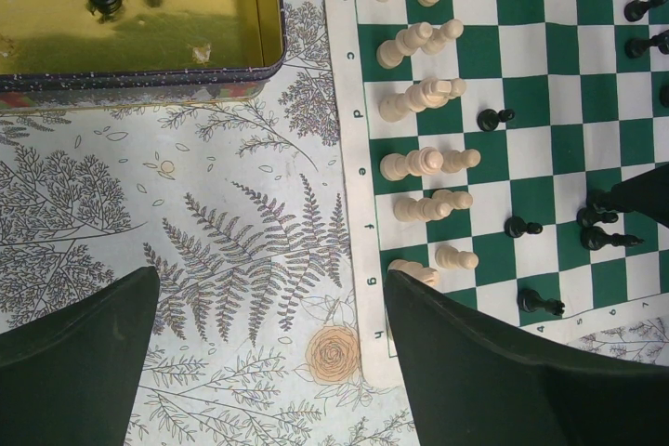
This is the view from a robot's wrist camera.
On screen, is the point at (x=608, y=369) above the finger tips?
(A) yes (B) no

B

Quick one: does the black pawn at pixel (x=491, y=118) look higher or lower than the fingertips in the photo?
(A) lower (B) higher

B

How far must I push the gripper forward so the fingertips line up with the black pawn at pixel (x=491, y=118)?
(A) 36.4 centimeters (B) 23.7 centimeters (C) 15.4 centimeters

C

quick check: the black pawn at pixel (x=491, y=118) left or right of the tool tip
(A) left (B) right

B

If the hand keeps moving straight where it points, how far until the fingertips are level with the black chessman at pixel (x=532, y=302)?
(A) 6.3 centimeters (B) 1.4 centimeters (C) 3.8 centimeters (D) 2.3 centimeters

A

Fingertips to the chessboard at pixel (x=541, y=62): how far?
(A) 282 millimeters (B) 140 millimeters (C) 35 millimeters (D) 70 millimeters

A

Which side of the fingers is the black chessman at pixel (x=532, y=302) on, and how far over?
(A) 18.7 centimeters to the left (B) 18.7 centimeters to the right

B

